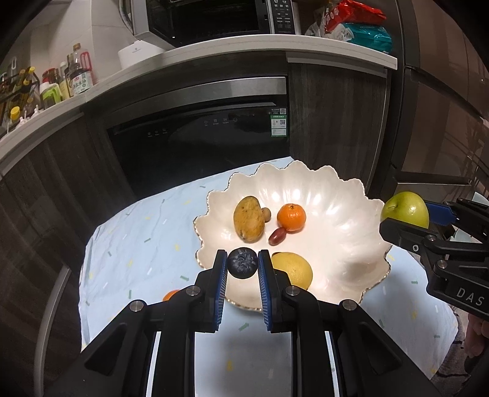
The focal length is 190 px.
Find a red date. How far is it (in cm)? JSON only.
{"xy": [277, 235], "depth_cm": 28.0}
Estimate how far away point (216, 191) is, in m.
0.307
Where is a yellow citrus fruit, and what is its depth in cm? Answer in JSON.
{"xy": [292, 269], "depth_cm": 19.6}
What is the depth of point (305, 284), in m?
0.193
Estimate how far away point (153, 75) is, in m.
0.376
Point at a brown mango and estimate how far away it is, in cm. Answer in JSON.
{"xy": [248, 223], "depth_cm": 28.2}
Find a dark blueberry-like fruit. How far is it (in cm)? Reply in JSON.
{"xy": [242, 263], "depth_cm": 11.4}
